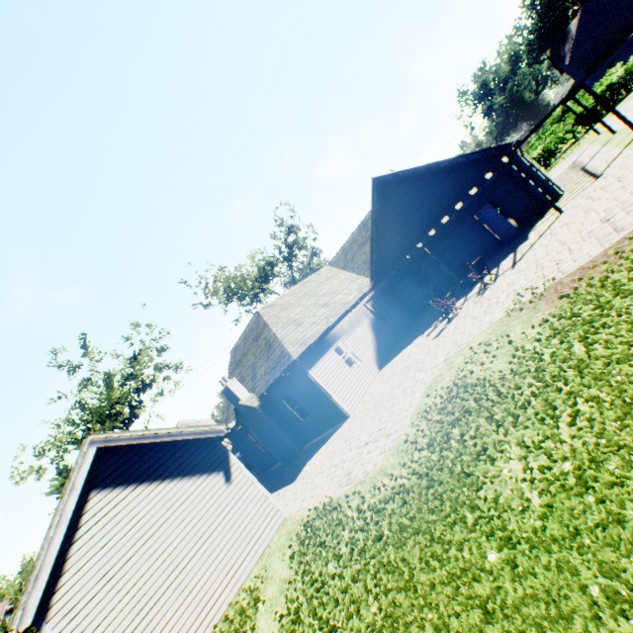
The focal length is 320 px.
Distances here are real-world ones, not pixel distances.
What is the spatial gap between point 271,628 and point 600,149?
922 inches

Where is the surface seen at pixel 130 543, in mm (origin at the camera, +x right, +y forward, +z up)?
(-4662, 7914, -5676)

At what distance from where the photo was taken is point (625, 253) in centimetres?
642

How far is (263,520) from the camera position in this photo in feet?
31.9

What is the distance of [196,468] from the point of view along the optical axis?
31.5ft

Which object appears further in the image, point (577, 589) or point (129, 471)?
point (129, 471)

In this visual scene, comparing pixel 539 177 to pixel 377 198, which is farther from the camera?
pixel 377 198

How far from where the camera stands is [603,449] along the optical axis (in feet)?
11.4

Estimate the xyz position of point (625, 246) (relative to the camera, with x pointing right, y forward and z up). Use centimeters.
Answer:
(648, 663, 146)

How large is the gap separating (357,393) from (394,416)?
17.4ft

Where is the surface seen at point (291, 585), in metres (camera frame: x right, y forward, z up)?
(-0.52, 6.56, -5.57)

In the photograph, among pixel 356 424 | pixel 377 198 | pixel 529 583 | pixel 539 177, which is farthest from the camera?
pixel 377 198

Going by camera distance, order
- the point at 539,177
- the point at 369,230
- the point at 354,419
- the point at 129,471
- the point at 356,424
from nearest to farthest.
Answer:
1. the point at 129,471
2. the point at 356,424
3. the point at 354,419
4. the point at 539,177
5. the point at 369,230

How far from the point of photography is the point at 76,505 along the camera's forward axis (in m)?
7.82

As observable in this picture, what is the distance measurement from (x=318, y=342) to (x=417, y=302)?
9007 mm

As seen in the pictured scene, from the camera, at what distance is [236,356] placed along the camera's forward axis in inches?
907

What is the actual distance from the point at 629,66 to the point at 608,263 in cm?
3051

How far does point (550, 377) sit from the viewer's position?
5.20 metres

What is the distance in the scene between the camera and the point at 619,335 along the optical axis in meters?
4.68

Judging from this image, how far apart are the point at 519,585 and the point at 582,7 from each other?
74688mm

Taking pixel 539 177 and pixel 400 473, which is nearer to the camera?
pixel 400 473

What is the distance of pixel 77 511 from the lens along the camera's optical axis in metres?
7.77

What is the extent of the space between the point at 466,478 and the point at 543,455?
1219mm
